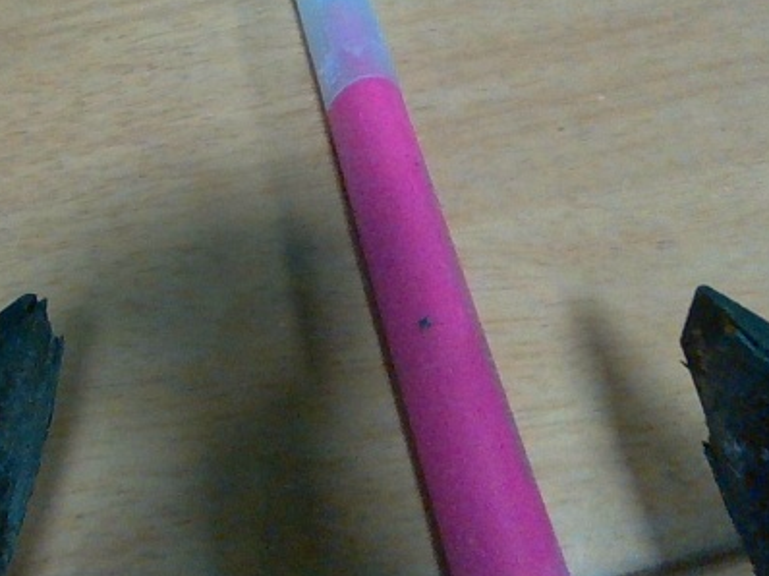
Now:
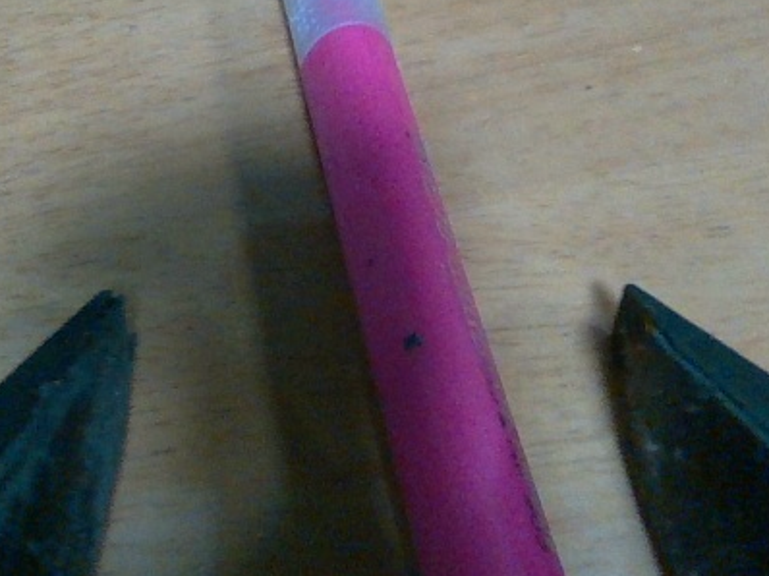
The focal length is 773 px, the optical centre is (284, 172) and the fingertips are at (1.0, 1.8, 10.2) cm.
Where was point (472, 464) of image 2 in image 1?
[476, 418]
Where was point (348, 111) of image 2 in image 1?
[369, 145]
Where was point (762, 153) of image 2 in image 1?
[701, 182]
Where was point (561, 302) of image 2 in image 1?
[540, 300]
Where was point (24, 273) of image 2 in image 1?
[103, 276]
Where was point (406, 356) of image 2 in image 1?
[418, 335]
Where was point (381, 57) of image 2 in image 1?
[395, 103]
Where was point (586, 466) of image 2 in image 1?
[560, 427]
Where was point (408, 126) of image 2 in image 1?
[418, 158]
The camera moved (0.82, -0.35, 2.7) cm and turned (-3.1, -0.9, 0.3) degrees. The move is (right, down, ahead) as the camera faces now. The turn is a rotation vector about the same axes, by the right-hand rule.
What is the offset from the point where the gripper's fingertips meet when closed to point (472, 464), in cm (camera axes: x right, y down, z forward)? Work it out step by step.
In image 1: (476, 418)
Lens distortion: small
Corrected for the turn = (476, 418) rotated by (3.1, 0.9, -0.3) degrees = (487, 373)
Disparity in y = 373 − 464 = -91 px
Pixels from centre = 373 − 172 = 201 px
Depth = (focal length × move down − pixels from centre × move ahead) ÷ disparity = (773 × (-0.35) − 201 × 2.7) ÷ (-91) = (-270.55 − 542.7) ÷ (-91) = -813.25 ÷ (-91) = 8.9 cm
Right of the camera = (x − centre x) × depth ÷ focal length = (472 − 284) × 8.9 ÷ 773 = 2.2 cm
Down from the camera = (y − centre y) × depth ÷ focal length = (464 − 172) × 8.9 ÷ 773 = 3.4 cm
Offset = (right, down, depth) − fingertips = (2.2, 3.4, 8.9) − (1.0, 1.8, 10.2) = (1.2, 1.6, -1.3) cm
If I closed now, would that point be between the fingertips? yes
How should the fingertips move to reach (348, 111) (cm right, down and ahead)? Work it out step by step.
In image 1: (369, 145)
Lens distortion: small
Corrected for the turn = (369, 145) rotated by (3.1, 0.9, -0.3) degrees = (381, 102)
Disparity in x = 381 − 348 = 33 px
Pixels from centre = 381 − 284 = 97 px
Depth = (focal length × move right − pixels from centre × move ahead) ÷ disparity = (773 × 0.82 − 97 × 2.7) ÷ 33 = (633.86 − 261.9) ÷ 33 = 371.96 ÷ 33 = 11.3 cm
Right of the camera = (x − centre x) × depth ÷ focal length = (348 − 284) × 11.3 ÷ 773 = 0.9 cm
Down from the camera = (y − centre y) × depth ÷ focal length = (111 − 172) × 11.3 ÷ 773 = -0.9 cm
Offset = (right, down, depth) − fingertips = (0.9, -0.9, 11.3) − (1.0, 1.8, 10.2) = (-0.1, -2.7, 1.1) cm
If I closed now, would that point be between the fingertips? no
